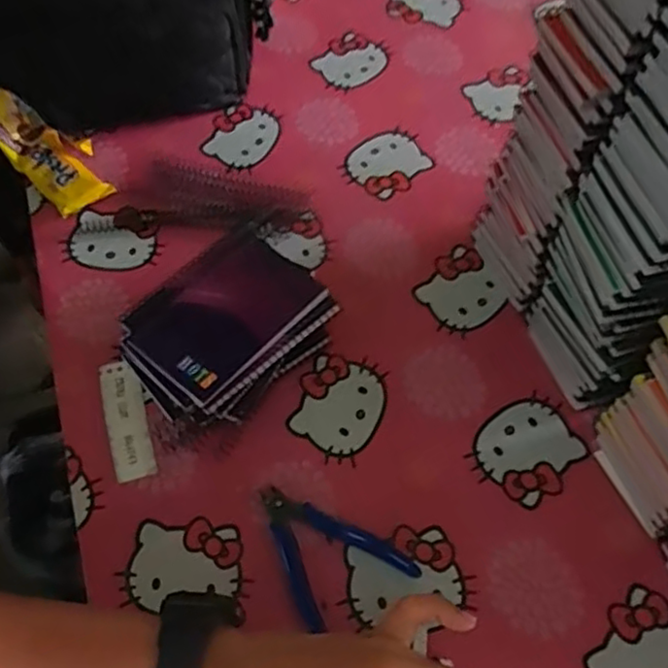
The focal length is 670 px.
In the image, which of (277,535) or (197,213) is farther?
(197,213)

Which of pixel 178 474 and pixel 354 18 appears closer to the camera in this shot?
pixel 178 474

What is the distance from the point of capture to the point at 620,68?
0.44m

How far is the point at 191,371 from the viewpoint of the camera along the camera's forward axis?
0.47 m

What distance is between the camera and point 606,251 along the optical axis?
0.44 meters

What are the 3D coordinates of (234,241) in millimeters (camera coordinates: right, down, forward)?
(-80, -67, 534)

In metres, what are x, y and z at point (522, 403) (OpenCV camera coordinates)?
(0.146, 0.059, 0.538)

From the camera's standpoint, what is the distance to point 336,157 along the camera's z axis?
0.69 m

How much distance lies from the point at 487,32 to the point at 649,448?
20.64 inches

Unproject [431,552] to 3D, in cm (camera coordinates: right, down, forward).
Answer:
(6.8, 15.8, 46.1)

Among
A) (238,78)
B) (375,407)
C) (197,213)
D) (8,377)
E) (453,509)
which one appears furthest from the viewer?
(8,377)

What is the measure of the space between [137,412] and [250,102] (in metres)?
0.36

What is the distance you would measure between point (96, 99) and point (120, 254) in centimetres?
20.4

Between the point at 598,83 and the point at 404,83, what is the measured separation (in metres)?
0.34

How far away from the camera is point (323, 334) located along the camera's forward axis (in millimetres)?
551

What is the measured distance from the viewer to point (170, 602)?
0.31m

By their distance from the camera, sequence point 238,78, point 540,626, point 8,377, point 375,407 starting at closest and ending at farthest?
point 540,626 < point 375,407 < point 238,78 < point 8,377

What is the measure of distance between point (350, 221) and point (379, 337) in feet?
0.43

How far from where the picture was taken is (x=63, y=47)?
0.63m

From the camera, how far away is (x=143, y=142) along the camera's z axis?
68.4 centimetres

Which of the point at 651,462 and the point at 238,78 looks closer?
the point at 651,462

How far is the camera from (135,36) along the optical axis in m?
0.65

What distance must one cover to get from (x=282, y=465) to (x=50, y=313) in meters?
0.25
